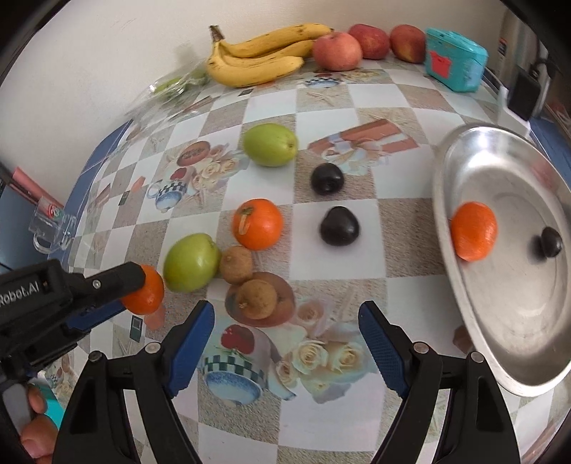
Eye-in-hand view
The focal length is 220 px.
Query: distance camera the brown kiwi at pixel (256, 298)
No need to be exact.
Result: approximately 5 inches
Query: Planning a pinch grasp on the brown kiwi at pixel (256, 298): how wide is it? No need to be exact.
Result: approximately 1 inch
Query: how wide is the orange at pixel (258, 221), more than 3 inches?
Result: no
